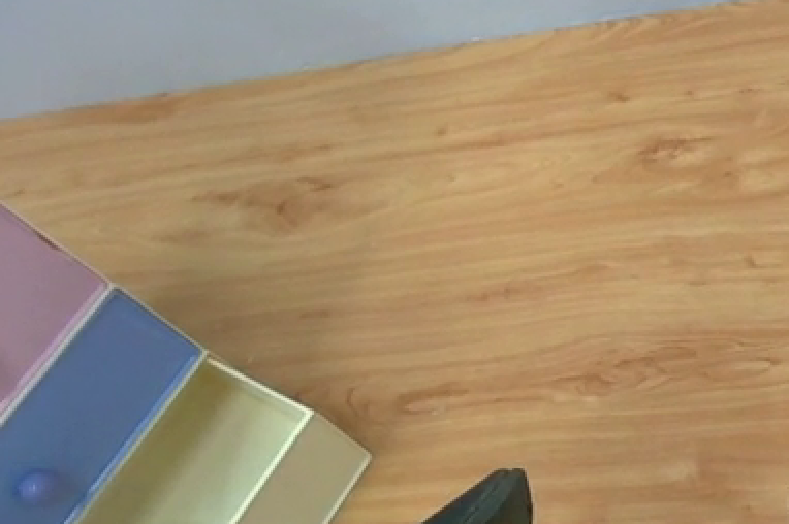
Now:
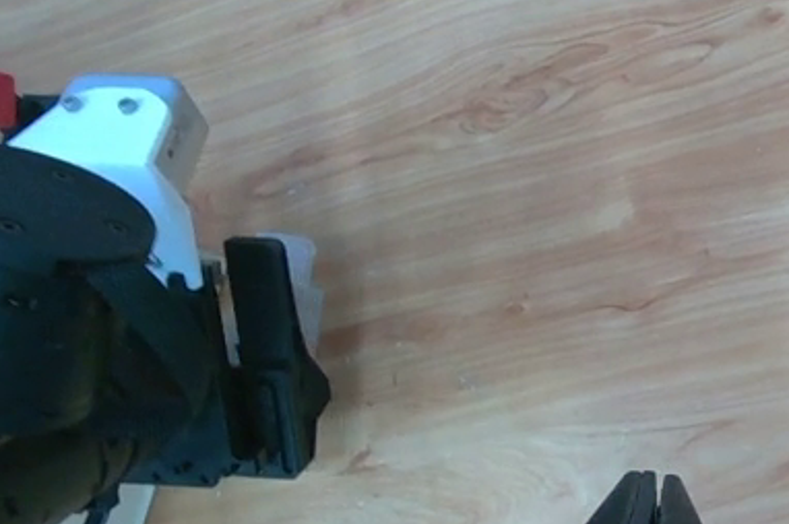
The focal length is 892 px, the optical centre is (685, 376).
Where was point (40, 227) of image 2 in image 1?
moved
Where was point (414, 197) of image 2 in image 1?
[530, 432]
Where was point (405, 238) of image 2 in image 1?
[517, 461]
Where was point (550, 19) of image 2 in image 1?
[657, 326]
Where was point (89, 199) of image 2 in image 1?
moved
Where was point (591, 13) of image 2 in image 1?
[688, 327]
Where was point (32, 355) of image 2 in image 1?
moved
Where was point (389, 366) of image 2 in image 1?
out of view
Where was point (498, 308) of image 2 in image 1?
out of view
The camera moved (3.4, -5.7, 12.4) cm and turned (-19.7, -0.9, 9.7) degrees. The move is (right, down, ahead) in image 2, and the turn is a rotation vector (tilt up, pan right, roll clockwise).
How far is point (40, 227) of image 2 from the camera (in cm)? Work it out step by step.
Same point in image 1: it moved, so can't triangulate
Depth ~ 22.4 cm
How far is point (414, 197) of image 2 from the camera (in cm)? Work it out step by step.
Same point in image 1: (530, 432)
Lens distortion: small
Without the rotation = (530, 432) rotated by (19.7, 0.9, -9.7) degrees = (525, 146)
Parallax in x = 525 - 414 = 111 px
Pixels from centre = 525 - 685 = -160 px
Depth = (focal length * move right - pixels from centre * move ahead) / parallax = (892 * 3.4 - (-160) * 12.4) / 111 = (3032.8 - (-1984)) / 111 = 5016.8 / 111 = 45.2 cm
